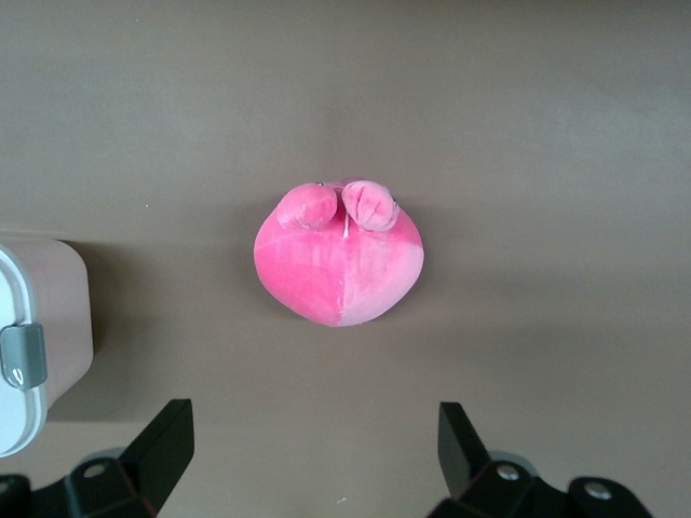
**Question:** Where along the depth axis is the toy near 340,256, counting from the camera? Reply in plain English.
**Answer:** The toy near 340,256 appears at a camera distance of 405 mm.

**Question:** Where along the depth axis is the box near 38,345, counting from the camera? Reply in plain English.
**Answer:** The box near 38,345 appears at a camera distance of 418 mm.

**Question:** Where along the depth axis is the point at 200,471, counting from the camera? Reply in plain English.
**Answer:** The point at 200,471 appears at a camera distance of 607 mm.

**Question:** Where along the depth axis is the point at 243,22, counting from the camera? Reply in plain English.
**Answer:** The point at 243,22 appears at a camera distance of 501 mm.

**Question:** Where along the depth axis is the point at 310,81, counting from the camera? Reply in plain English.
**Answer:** The point at 310,81 appears at a camera distance of 512 mm.

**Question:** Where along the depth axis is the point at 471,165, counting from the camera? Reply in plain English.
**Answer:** The point at 471,165 appears at a camera distance of 529 mm.

